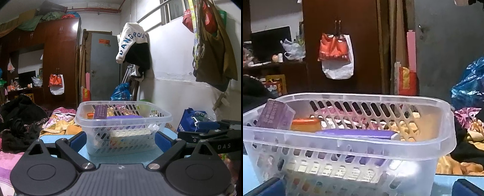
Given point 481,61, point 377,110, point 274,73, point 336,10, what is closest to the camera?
point 377,110

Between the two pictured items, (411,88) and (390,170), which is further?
(411,88)

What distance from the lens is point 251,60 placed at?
9.608ft

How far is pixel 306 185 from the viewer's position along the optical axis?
0.306m

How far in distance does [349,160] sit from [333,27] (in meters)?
2.344

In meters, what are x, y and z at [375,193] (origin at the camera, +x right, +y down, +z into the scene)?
(0.013, 0.105, 0.280)

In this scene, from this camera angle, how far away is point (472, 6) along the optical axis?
237.8cm

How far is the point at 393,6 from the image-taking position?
8.495 ft

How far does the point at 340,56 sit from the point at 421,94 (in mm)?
909

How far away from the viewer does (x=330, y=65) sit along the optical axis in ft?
8.260

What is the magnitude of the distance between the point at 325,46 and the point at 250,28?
1445mm

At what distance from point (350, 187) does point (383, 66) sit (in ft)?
7.432

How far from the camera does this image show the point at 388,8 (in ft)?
8.446

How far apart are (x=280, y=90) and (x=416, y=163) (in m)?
2.622

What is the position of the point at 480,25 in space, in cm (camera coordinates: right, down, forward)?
(116.3, -74.3, 240.3)

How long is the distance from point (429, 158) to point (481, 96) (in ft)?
4.369

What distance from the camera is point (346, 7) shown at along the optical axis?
2.399 meters

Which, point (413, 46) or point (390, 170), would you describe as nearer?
point (390, 170)

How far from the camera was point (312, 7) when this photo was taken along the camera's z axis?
248.4 centimetres

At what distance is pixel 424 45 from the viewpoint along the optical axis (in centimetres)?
258.1

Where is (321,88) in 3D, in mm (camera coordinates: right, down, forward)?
(-426, -94, 2657)

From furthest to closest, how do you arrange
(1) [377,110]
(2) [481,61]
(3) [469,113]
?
(2) [481,61] → (3) [469,113] → (1) [377,110]

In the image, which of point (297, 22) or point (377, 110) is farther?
point (297, 22)
